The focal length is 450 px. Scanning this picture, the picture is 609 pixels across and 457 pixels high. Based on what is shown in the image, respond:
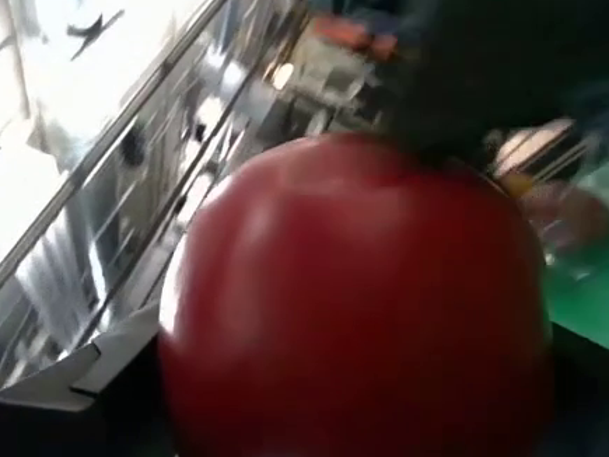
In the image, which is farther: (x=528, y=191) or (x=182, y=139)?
(x=182, y=139)

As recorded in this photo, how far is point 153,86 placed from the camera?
4.170 m

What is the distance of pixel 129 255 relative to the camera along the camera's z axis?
5082mm

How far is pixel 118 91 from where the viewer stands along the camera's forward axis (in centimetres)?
383.1

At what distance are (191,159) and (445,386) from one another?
17.287 ft

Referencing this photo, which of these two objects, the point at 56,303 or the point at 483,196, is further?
the point at 56,303

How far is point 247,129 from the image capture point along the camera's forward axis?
5063mm

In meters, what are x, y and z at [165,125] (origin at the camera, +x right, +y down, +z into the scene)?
(-1.478, -1.096, 4.778)

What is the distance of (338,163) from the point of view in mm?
66

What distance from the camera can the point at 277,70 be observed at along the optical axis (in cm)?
499.4

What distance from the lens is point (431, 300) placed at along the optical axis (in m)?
0.058

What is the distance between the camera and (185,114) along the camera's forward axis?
4998 millimetres

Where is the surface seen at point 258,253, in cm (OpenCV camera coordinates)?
(-0.6, 0.3, 6.1)

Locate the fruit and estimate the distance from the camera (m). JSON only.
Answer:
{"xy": [356, 296], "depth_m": 0.058}

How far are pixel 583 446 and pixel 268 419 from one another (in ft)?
0.145

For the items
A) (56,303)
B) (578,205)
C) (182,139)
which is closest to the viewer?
(578,205)

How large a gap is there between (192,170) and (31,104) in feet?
6.684
